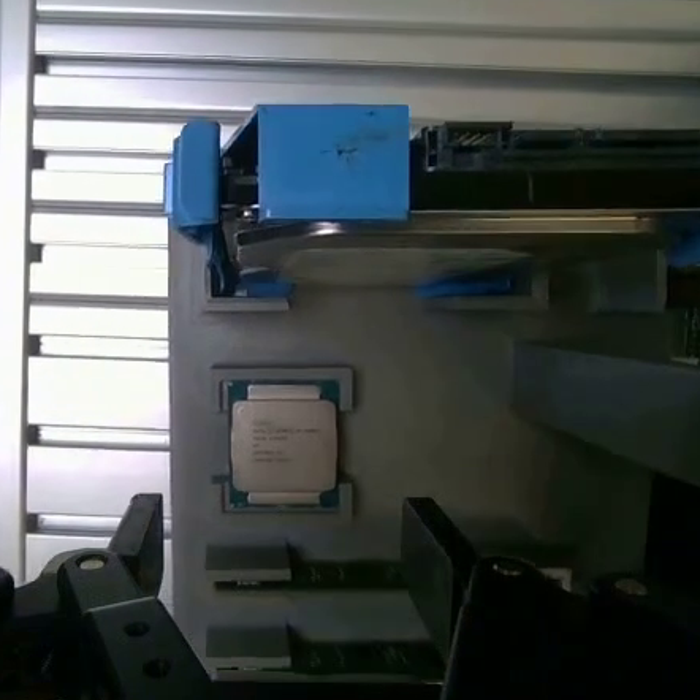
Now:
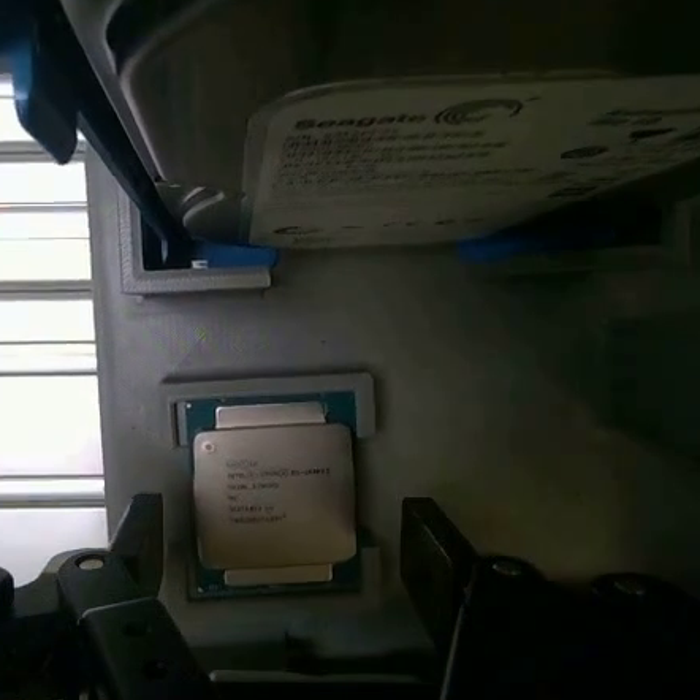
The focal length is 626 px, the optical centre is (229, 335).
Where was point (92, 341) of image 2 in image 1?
[166, 338]
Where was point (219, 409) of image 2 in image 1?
[250, 387]
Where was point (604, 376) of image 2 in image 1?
[510, 378]
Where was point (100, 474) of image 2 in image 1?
[168, 429]
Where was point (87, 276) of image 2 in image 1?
[165, 295]
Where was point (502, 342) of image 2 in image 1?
[442, 352]
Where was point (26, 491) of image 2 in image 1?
[115, 438]
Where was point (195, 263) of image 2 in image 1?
[238, 291]
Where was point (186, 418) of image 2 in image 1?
[227, 392]
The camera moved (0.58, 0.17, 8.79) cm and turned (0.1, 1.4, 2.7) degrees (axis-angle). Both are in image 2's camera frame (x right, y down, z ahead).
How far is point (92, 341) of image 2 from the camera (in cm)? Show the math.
Same point in image 1: (166, 338)
Lens distortion: small
With the camera's turn undone = (166, 338) rotated by (-0.1, -1.4, -2.7) degrees = (151, 342)
Parallax in x = 151 - 92 = 59 px
Pixels from centre = 151 - 229 = -78 px
Depth = (focal length * move right - pixels from centre * move ahead) / parallax = (626 * 0.58 - (-78) * 8.79) / 59 = (363.08 - (-685.62)) / 59 = 1048.7 / 59 = 17.8 cm
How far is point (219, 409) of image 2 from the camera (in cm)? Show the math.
Same point in image 1: (250, 387)
Lens distortion: small
With the camera's turn undone = (250, 387) rotated by (-0.1, -1.4, -2.7) degrees = (237, 387)
Parallax in y = 387 - 409 = -22 px
Pixels from centre = 387 - 335 = 52 px
Depth = (focal length * move down - pixels from centre * move ahead) / parallax = (626 * 0.17 - 52 * 8.79) / (-22) = (106.42 - 457.08) / (-22) = -350.66 / (-22) = 15.9 cm
